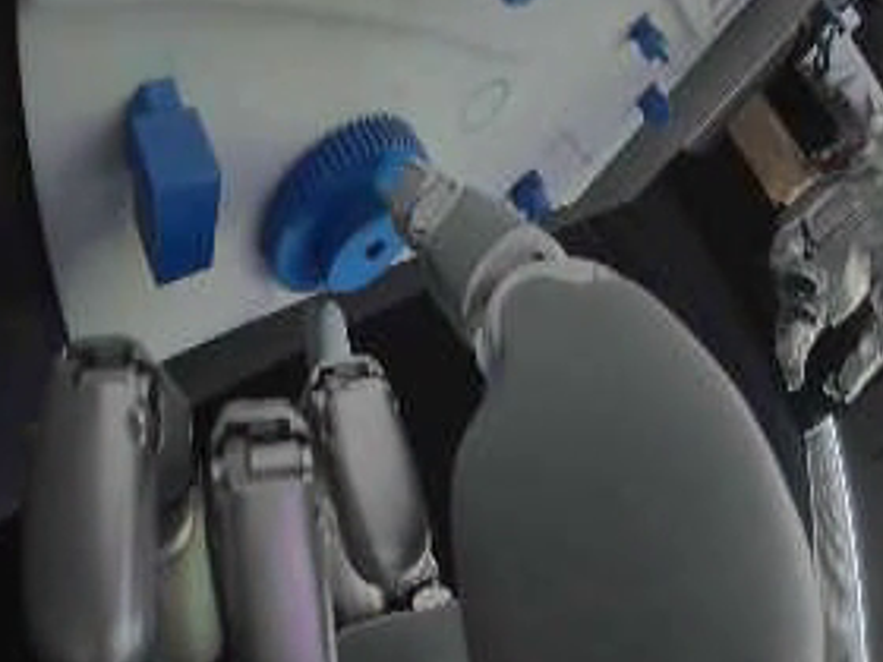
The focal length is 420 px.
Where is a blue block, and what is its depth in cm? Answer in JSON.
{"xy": [175, 171], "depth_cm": 5.9}
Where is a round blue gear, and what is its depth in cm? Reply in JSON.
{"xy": [326, 225], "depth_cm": 12.2}
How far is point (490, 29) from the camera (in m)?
0.12
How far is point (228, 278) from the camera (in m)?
0.13
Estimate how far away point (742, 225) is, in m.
2.40
